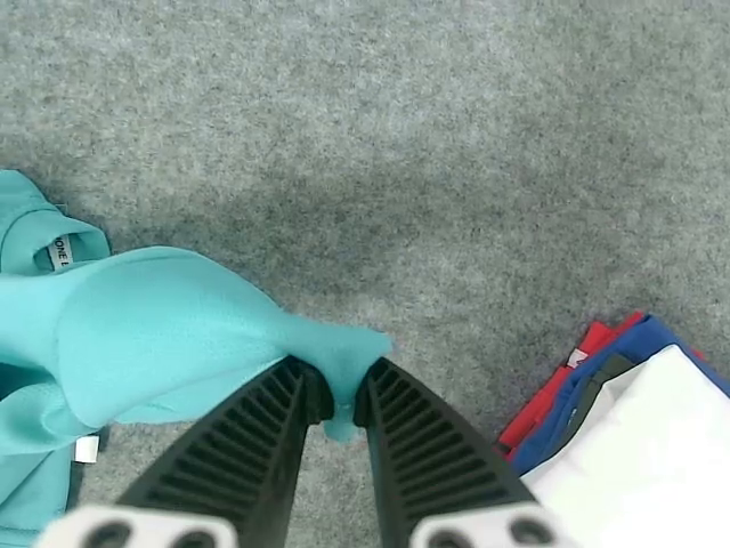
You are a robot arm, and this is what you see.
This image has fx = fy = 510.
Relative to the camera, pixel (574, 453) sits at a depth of 21.9 cm.
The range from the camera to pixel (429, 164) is 27.3 cm.
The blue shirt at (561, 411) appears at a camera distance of 25.8 cm.
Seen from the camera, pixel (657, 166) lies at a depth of 28.8 cm.
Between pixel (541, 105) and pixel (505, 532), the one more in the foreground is pixel (505, 532).
